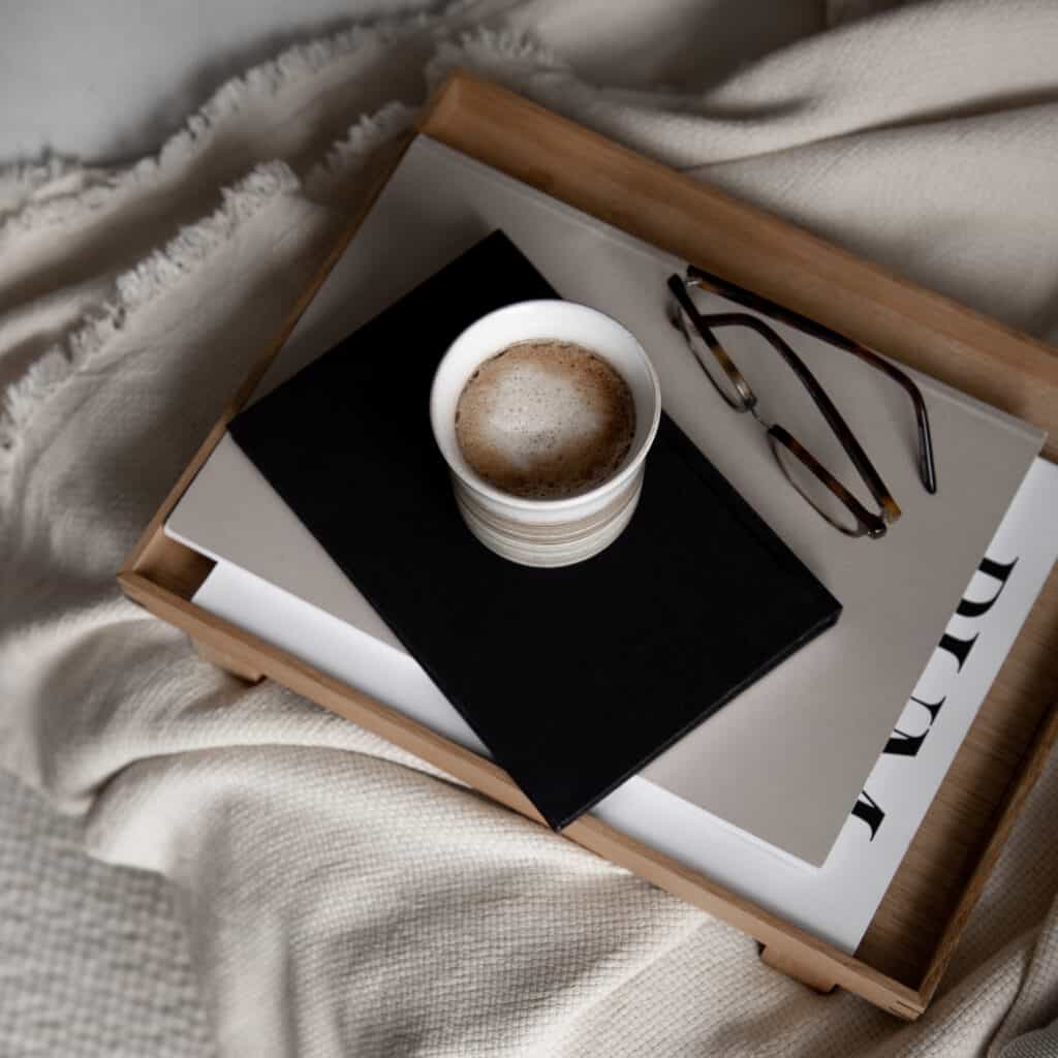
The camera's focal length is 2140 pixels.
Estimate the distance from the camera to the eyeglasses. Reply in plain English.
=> The eyeglasses are at a depth of 34.4 in.
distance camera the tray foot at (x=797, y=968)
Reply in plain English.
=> The estimated depth of the tray foot at (x=797, y=968) from the camera is 35.3 in.
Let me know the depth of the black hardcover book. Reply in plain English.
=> The z-distance from the camera to the black hardcover book is 33.5 in.
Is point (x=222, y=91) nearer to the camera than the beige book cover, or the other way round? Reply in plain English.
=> Of the beige book cover and point (x=222, y=91), the one in front from the camera's view is the beige book cover.
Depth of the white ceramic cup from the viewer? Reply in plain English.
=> The photo places the white ceramic cup at a depth of 31.8 in.
